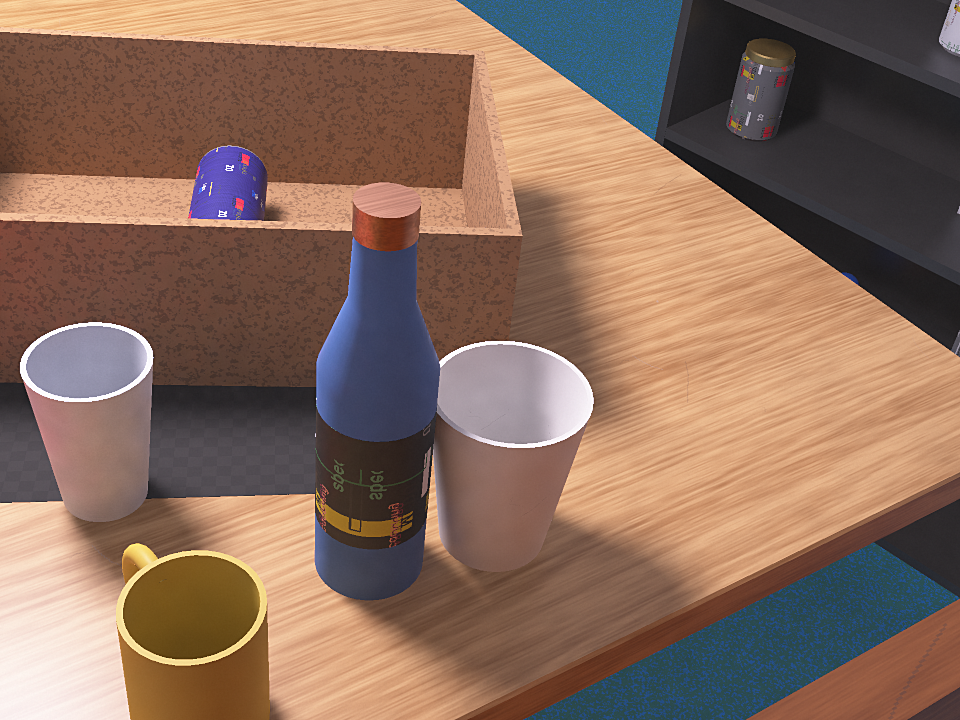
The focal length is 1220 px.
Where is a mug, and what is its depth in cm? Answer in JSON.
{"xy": [189, 626], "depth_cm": 59.0}
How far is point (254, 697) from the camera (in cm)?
55.3
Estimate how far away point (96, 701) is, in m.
0.59
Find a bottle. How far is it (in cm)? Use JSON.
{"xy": [376, 408], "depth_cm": 56.8}
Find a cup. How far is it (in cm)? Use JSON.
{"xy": [500, 478], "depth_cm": 61.9}
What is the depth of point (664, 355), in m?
0.85
